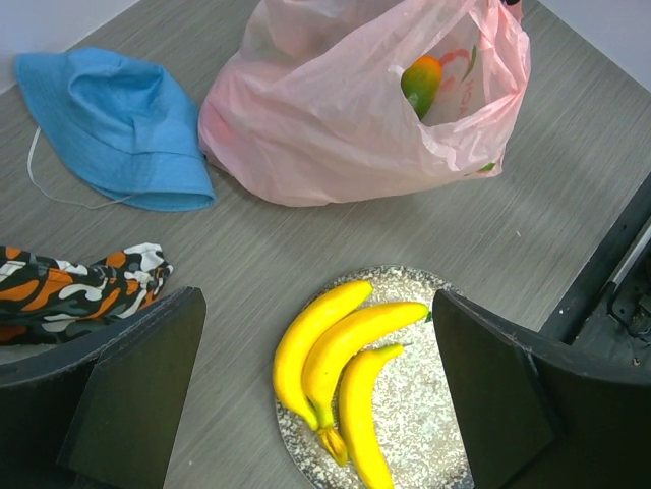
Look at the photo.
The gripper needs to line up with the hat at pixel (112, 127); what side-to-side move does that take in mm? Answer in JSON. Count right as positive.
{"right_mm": -244}
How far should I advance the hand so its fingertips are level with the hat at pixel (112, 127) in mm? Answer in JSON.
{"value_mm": 323}
